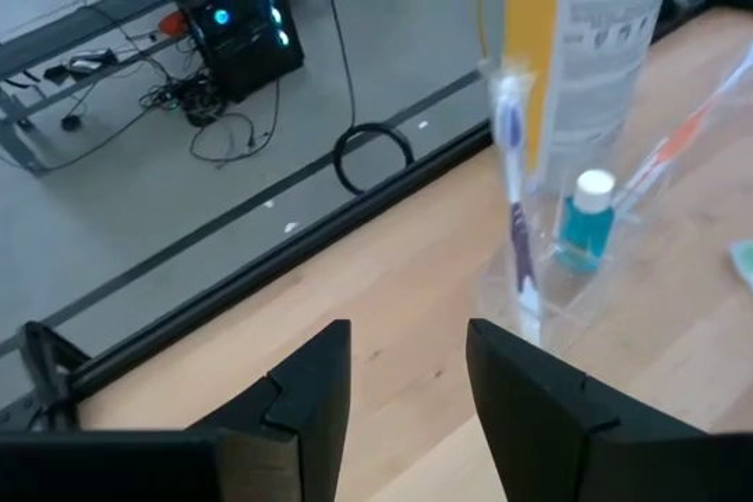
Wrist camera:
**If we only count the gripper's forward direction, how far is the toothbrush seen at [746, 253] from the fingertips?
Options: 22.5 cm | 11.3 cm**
22.5 cm

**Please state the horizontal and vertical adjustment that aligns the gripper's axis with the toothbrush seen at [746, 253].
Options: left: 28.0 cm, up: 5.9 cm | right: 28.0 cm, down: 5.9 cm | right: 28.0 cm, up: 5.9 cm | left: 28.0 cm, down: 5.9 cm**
right: 28.0 cm, down: 5.9 cm

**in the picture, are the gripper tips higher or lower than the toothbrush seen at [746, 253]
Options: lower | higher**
lower

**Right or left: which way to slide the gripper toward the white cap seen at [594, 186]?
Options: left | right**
right

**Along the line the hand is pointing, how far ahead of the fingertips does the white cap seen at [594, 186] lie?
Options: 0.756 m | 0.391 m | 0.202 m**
0.202 m

